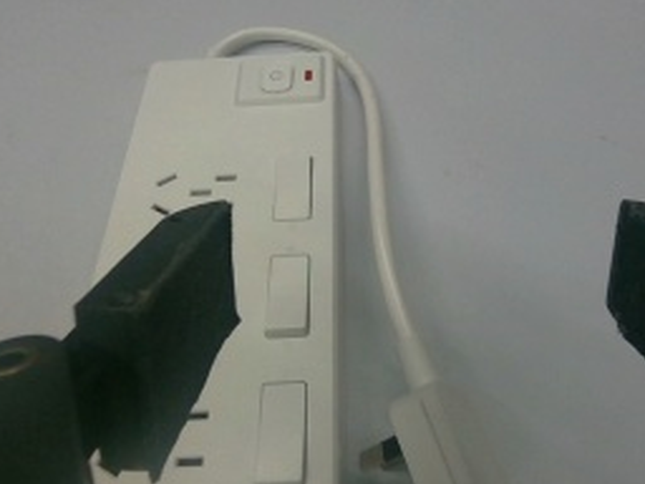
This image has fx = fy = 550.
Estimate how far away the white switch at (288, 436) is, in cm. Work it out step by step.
Physical span ≈ 1.3 cm
Edges: (259, 435), (305, 437)
Span in pixels = √((305 − 259)² + (437 − 435)²) = 46 px
Depth = focal length × physical span / span in pixels = 550 × 1.3 / 46 = 15.5 cm
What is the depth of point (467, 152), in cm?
24.6
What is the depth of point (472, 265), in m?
0.215
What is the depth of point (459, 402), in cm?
16.7
